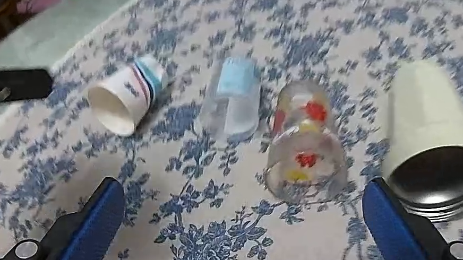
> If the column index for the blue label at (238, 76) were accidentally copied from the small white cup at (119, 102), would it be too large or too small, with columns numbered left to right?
Too small
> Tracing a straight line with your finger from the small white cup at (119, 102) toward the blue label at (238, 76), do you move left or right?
Right
